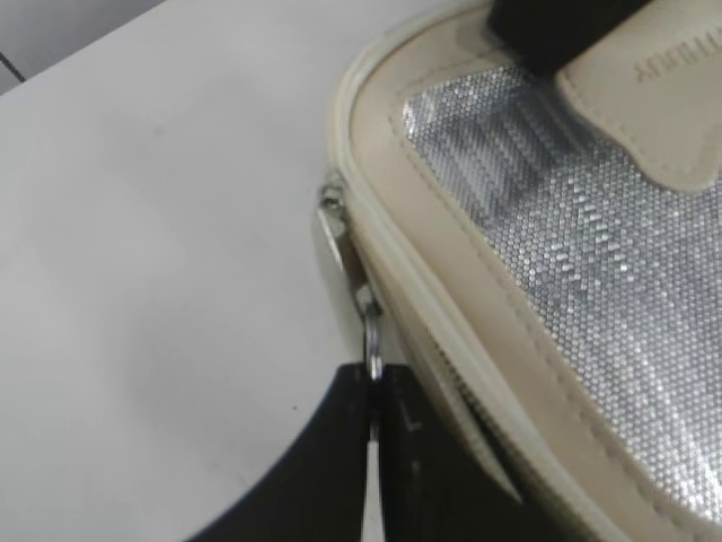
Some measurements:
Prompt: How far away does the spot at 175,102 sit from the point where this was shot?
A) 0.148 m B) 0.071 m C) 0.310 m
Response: C)

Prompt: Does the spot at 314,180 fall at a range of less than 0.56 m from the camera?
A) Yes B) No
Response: A)

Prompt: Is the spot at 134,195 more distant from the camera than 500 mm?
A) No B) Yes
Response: A)

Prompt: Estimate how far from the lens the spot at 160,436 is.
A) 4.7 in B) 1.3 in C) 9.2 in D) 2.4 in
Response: C)

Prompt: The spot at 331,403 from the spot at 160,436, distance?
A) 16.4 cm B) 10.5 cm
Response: A)

